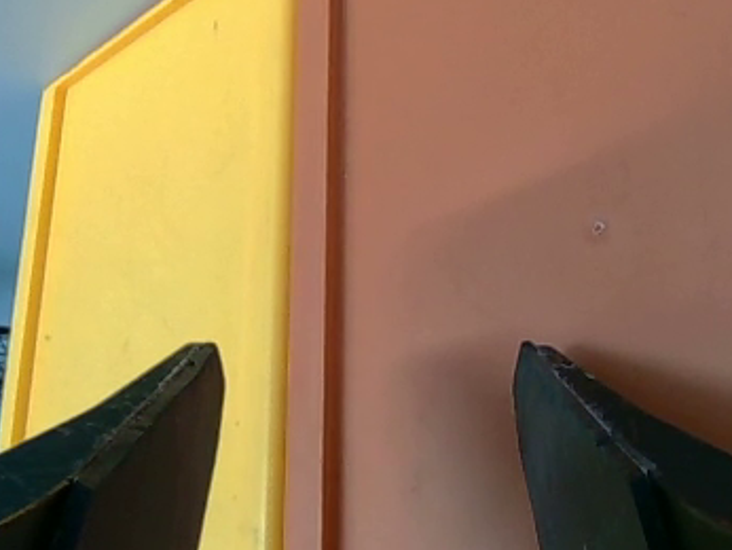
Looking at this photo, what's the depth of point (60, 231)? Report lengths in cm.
31.9 centimetres
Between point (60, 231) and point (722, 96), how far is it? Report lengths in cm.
25.0 centimetres
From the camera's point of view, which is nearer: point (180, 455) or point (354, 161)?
point (180, 455)
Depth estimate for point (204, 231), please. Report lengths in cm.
25.4 centimetres
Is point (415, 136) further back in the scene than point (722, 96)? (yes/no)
yes
